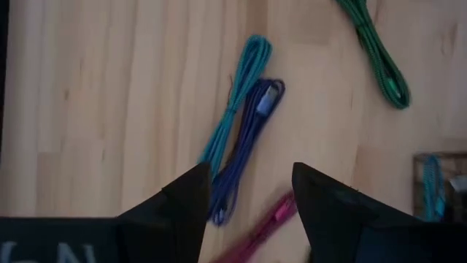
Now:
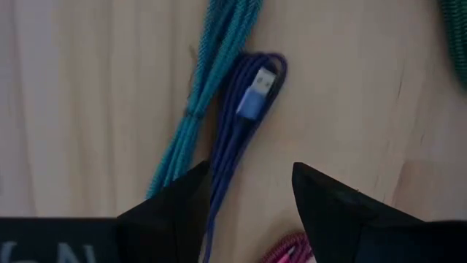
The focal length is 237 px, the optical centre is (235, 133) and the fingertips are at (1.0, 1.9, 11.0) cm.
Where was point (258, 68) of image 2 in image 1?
[268, 87]
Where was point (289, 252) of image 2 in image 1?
[287, 203]
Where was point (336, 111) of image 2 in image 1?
[314, 114]
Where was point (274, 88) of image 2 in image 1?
[278, 98]
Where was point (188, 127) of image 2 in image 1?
[228, 117]
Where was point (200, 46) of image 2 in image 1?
[236, 75]
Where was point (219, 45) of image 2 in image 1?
[246, 75]
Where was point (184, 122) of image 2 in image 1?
[226, 114]
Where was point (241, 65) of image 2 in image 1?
[258, 86]
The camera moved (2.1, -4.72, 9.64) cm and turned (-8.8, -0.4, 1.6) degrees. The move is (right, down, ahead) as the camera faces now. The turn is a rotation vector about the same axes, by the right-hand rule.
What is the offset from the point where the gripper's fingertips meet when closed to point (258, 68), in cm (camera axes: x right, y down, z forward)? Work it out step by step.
Match in image 1: (268, 87)
Lens distortion: small
Corrected for the turn = (268, 87) rotated by (8.8, 0.4, -1.6) degrees = (269, 47)
Parallax in y = 47 - 68 = -21 px
Pixels from centre = 47 - 133 = -86 px
Depth = (focal length * move down - pixels from centre * move ahead) / parallax = (237 * (-4.72) - (-86) * 9.64) / (-21) = (-1118.64 - (-829.04)) / (-21) = -289.6 / (-21) = 13.8 cm
Right of the camera = (x - centre x) * depth / focal length = (258 - 235) * 13.8 / 237 = 1.3 cm
Down from the camera = (y - centre y) * depth / focal length = (68 - 133) * 13.8 / 237 = -3.8 cm
From the fingertips = (right, down, depth) - fingertips = (1.3, -3.8, 13.8) - (1.0, 1.9, 11.0) = (0.3, -5.7, 2.8) cm
If I closed now, would that point be between the fingertips? no
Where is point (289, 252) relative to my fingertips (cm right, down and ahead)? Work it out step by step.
Match in image 1: (287, 203)
Lens distortion: small
Corrected for the turn = (287, 203) rotated by (8.8, 0.4, -1.6) degrees = (288, 163)
Parallax in y = 163 - 252 = -89 px
Pixels from centre = 163 - 133 = 30 px
Depth = (focal length * move down - pixels from centre * move ahead) / parallax = (237 * (-4.72) - 30 * 9.64) / (-89) = (-1118.64 - 289.2) / (-89) = -1407.84 / (-89) = 15.8 cm
Right of the camera = (x - centre x) * depth / focal length = (289 - 235) * 15.8 / 237 = 3.6 cm
Down from the camera = (y - centre y) * depth / focal length = (252 - 133) * 15.8 / 237 = 7.9 cm
From the fingertips = (right, down, depth) - fingertips = (3.6, 7.9, 15.8) - (1.0, 1.9, 11.0) = (2.6, 6.0, 4.8) cm
If I closed now, would that point be between the fingertips? no
